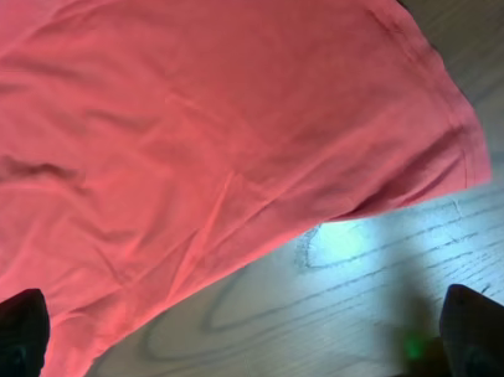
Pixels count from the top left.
The red cloth at (x=152, y=106), left or right of the fingertips, and how much?
Answer: left: 8.0 centimeters
How far does the TCP still need to travel forward to reach the level of the red cloth at (x=152, y=106)?
Answer: 27.2 centimeters
